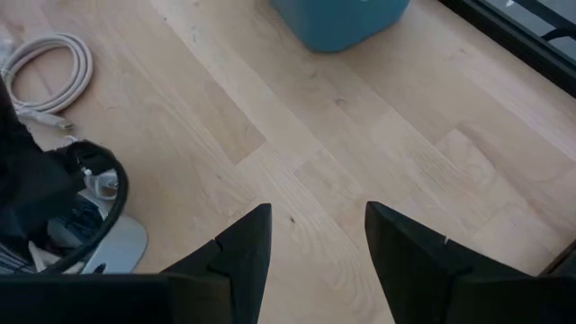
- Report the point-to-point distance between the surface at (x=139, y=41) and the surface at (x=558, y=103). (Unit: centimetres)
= 54.1
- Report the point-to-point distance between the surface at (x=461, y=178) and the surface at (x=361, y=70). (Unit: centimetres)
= 17.2
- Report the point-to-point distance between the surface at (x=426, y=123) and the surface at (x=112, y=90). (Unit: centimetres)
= 40.8
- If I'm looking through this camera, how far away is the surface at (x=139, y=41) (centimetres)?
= 41.8
